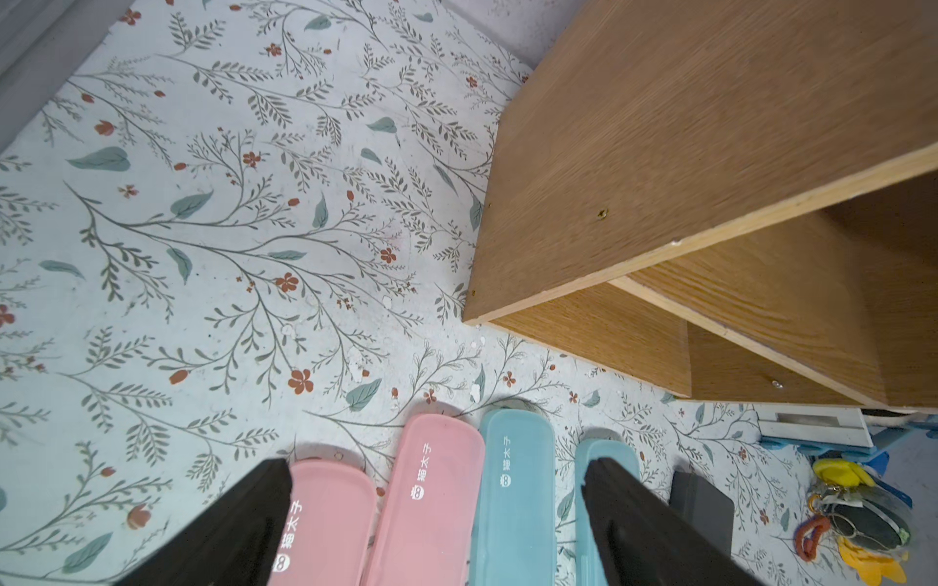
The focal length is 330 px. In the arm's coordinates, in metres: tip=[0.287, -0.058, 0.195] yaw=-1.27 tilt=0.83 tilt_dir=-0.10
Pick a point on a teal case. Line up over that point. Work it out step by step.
Teal case: at (513, 558)
Going straight down, the gripper lands at: (354, 421)
Error right in the image ≈ 0.132 m
Error up in the image ≈ -0.103 m
Image right, in the arm's axes = (cos(yaw), sin(yaw)) = (cos(-1.27), sin(-1.27)) = (0.296, -0.955)
Image up, in the arm's axes = (-sin(yaw), cos(yaw)) = (0.955, 0.296)
Move = error right × image right + error up × image up = 0.132 × (0.296, -0.955) + (-0.103) × (0.955, 0.296) = (-0.059, -0.157) m
New position = tip + move = (0.287, -0.058) + (-0.059, -0.157) = (0.228, -0.215) m
Length of the move = √((-0.059)² + (-0.157)²) = 0.168 m
Lined up already (within 0.02 m)? 0.168 ≥ 0.02, so no
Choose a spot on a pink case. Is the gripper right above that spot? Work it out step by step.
Pink case: at (425, 526)
Going straight down, the gripper lands at: (354, 421)
Error right in the image ≈ 0.053 m
Error up in the image ≈ -0.071 m
Image right, in the arm's axes = (cos(yaw), sin(yaw)) = (cos(-1.27), sin(-1.27)) = (0.296, -0.955)
Image up, in the arm's axes = (-sin(yaw), cos(yaw)) = (0.955, 0.296)
Move = error right × image right + error up × image up = 0.053 × (0.296, -0.955) + (-0.071) × (0.955, 0.296) = (-0.052, -0.072) m
New position = tip + move = (0.287, -0.058) + (-0.052, -0.072) = (0.235, -0.130) m
Length of the move = √((-0.052)² + (-0.072)²) = 0.089 m
Lined up (within 0.02 m)? 0.089 ≥ 0.02, so no
